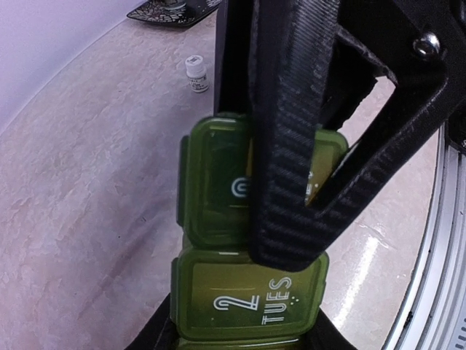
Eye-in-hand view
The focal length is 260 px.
What would you say the width of the bottle at column 196, row 71 is?
Answer:
About 0.027 m
